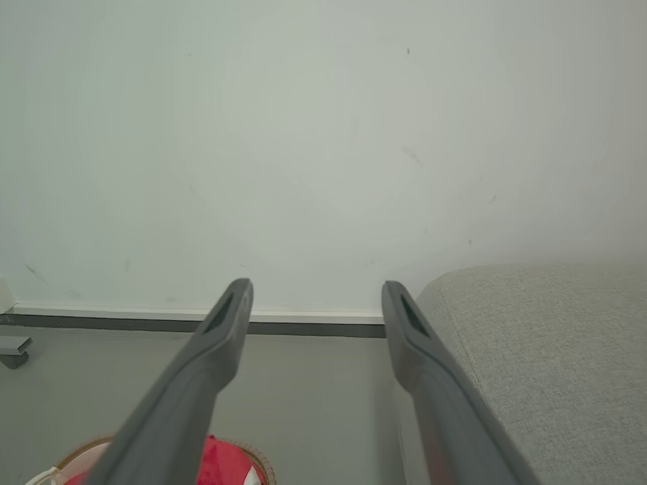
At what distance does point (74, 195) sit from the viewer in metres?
0.694

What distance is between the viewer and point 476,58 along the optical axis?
0.535 m

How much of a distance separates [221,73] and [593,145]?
2.133ft

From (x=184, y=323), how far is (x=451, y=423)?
869 millimetres

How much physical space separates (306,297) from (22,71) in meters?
0.693

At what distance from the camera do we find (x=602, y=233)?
0.641 meters

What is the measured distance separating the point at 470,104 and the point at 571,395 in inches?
18.71

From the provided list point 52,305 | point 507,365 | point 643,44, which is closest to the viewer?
point 507,365

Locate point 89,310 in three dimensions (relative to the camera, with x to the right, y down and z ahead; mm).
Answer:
(-602, 173, 823)

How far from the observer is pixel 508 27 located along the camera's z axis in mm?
513

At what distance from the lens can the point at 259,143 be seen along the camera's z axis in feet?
2.034

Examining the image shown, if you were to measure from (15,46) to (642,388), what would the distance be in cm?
97.3

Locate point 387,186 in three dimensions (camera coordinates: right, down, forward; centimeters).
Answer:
(12.0, -10.6, 63.5)

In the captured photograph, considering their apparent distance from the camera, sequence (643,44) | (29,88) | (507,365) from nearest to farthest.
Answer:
(507,365), (643,44), (29,88)

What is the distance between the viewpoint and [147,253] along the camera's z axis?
744mm

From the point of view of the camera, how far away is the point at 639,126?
551mm

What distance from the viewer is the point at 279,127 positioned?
1.988 feet

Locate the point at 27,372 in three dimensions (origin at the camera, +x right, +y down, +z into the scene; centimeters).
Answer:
(-69.3, 30.3, 72.1)

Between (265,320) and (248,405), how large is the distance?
0.206 m

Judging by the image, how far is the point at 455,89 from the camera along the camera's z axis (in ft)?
1.826

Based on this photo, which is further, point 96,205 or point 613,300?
point 96,205

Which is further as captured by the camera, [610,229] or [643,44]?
[610,229]

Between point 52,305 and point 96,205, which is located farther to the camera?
point 52,305
